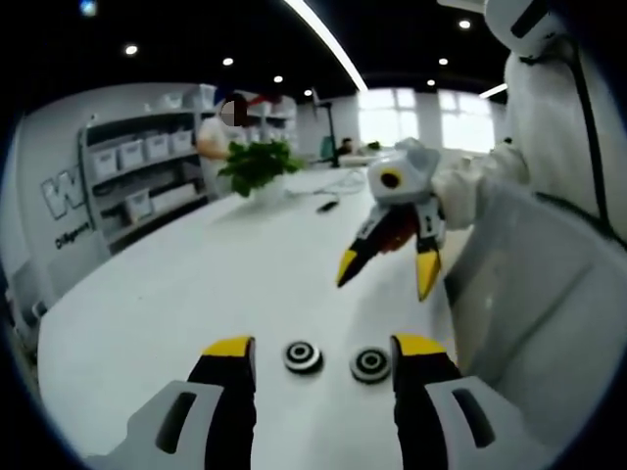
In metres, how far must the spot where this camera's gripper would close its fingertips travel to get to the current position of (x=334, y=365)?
0.119

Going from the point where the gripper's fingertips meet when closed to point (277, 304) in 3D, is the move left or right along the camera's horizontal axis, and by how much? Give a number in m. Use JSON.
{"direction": "left", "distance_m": 0.068}

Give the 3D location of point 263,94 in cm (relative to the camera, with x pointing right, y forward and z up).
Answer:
(-118.3, 349.9, 307.8)

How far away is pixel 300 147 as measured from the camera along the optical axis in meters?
4.996

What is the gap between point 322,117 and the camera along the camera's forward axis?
4511mm

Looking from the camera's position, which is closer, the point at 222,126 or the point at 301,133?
the point at 222,126

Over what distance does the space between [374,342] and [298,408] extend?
11.9 centimetres

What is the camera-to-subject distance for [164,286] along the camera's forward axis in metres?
0.373

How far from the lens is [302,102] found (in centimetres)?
453.7

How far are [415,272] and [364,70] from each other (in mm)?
4853

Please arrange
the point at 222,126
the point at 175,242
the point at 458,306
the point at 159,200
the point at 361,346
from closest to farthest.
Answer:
the point at 361,346 < the point at 458,306 < the point at 175,242 < the point at 222,126 < the point at 159,200

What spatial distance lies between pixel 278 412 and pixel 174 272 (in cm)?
43.4

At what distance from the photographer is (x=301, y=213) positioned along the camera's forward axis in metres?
0.712

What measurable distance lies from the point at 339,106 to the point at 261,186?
4951 millimetres

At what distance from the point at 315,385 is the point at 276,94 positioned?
5.053 meters

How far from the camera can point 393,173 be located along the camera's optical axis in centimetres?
22.9

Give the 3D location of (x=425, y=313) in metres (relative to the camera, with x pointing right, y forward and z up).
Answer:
(0.147, 0.248, -0.101)

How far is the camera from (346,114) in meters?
4.542

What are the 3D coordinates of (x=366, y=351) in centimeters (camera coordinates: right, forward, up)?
(5.1, 19.5, -11.7)

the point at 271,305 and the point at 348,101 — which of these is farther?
the point at 348,101

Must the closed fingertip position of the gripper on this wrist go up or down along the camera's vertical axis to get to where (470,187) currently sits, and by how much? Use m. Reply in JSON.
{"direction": "up", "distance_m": 0.142}

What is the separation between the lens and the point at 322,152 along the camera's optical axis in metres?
2.051

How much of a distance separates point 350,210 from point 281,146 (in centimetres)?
39.9

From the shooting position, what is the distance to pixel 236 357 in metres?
0.082

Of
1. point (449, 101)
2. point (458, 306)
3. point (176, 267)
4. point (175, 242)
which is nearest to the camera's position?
point (458, 306)

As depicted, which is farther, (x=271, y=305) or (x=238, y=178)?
(x=238, y=178)

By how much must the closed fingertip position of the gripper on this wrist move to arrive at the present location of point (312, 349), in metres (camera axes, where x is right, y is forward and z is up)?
(-0.011, 0.091, -0.061)
